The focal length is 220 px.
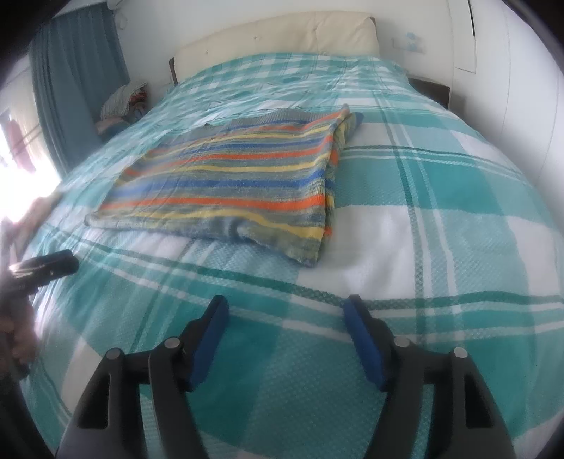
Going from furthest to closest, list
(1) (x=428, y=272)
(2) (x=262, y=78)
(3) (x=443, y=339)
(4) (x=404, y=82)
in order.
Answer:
(2) (x=262, y=78) → (4) (x=404, y=82) → (1) (x=428, y=272) → (3) (x=443, y=339)

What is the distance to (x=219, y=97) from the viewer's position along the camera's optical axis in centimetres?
82.3

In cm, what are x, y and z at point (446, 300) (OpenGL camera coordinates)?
(8.8, -3.2, -9.2)

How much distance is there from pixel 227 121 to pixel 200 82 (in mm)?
1299

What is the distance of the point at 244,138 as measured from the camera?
26.4 cm

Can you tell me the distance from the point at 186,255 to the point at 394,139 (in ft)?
0.808

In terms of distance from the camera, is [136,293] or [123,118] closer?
[136,293]

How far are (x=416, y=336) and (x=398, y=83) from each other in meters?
0.888

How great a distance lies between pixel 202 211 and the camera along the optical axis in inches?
7.02

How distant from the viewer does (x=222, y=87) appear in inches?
40.75

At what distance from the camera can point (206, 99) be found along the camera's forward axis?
86.9cm

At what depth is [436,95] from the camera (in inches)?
33.97

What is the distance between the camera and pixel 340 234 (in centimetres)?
14.4

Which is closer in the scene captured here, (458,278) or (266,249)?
(458,278)

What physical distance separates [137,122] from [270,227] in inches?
67.71

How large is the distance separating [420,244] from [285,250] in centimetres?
8.9

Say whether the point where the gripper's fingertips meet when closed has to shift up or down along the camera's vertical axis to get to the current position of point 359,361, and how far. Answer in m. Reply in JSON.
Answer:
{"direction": "down", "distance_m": 0.020}

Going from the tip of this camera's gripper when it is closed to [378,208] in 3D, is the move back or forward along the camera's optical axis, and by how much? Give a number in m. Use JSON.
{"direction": "forward", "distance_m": 0.022}

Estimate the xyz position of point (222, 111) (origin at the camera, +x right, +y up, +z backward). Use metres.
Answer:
(-0.153, 0.322, -0.444)

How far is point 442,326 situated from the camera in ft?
0.276

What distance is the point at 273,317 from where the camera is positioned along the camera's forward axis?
111 millimetres

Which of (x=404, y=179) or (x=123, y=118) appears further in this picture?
(x=123, y=118)

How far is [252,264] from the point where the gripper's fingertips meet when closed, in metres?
0.033

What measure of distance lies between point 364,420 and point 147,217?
24.6cm

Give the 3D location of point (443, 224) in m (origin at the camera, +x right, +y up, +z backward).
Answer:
(0.112, 0.013, -0.125)

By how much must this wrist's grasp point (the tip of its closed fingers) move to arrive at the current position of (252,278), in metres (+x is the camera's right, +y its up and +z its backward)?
(-0.021, 0.015, 0.000)

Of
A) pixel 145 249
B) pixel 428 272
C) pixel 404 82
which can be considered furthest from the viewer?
pixel 404 82
